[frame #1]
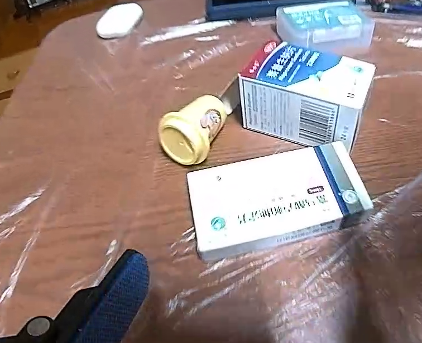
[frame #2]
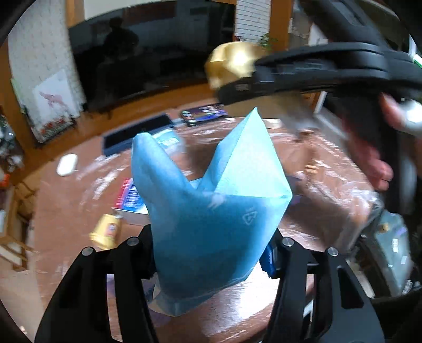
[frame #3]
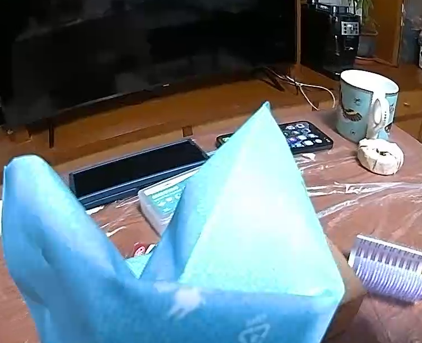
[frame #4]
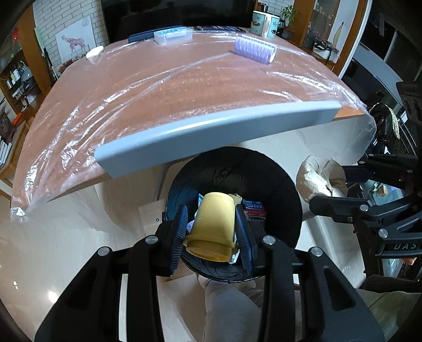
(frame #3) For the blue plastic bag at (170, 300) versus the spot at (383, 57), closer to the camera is the blue plastic bag at (170, 300).
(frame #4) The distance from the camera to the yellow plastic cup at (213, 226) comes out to 93 mm.
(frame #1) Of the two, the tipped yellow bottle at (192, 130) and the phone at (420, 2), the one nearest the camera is the tipped yellow bottle.
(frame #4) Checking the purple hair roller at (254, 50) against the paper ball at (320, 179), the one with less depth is the paper ball.
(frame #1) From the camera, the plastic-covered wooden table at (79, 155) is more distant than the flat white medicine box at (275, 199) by 65 mm.
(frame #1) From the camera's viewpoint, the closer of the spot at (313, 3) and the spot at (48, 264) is the spot at (48, 264).
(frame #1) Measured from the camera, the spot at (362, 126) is 214 mm away.
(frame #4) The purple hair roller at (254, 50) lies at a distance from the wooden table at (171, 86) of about 164 mm.
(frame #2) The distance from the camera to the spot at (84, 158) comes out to 279 mm.
